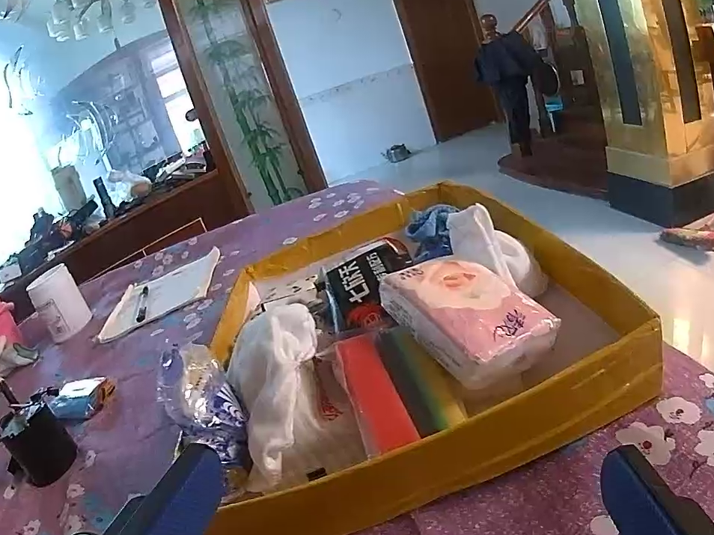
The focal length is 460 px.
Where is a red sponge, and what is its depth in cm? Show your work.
Pixel: (374, 396)
Edge pixels: (350, 402), (394, 384)
Size in pixels = sqrt((394 - 350)^2 + (402 - 384)^2) = 48 px
True size: about 2.2 cm
Depth = focal length * true size / size in pixels = 460 * 2.2 / 48 = 21.1 cm
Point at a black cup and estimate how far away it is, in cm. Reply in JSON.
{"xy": [37, 444], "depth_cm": 27.2}
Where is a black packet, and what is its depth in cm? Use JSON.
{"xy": [363, 276], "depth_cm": 28.9}
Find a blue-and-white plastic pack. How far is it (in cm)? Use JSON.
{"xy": [209, 403], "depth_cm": 21.5}
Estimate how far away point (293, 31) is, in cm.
386.3
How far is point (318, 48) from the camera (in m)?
4.027
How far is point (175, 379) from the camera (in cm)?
21.6
